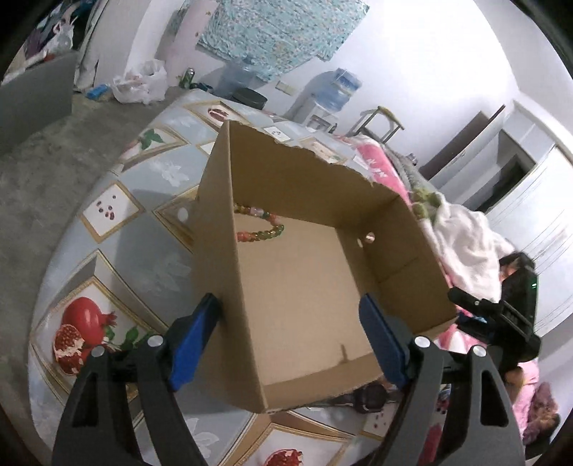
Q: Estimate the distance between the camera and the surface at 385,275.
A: It's 32.1 centimeters away.
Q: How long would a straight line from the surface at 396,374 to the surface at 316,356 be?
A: Just about 16.4 centimeters.
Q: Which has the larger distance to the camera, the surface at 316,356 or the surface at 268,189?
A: The surface at 268,189 is the farther one.
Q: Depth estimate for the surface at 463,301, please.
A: Roughly 18.1 centimeters from the viewpoint.
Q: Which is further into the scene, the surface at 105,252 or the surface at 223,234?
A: The surface at 105,252, by depth.
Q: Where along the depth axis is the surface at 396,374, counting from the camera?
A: Depth: 6.3 centimeters.
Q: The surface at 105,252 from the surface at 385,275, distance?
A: I'd say 36.5 centimeters.
